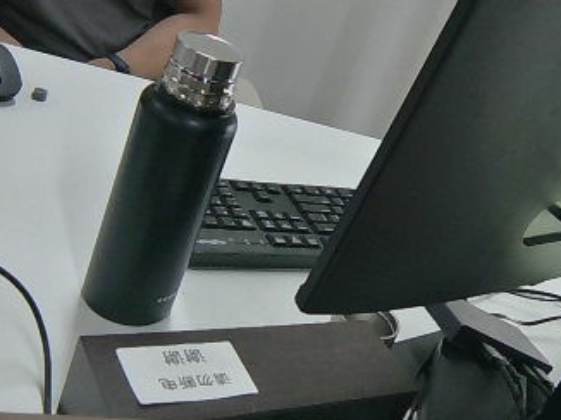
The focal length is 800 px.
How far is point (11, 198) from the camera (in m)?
0.695
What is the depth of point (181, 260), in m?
0.613
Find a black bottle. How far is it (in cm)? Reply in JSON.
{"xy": [184, 124], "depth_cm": 54.3}
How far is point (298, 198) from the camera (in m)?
0.878
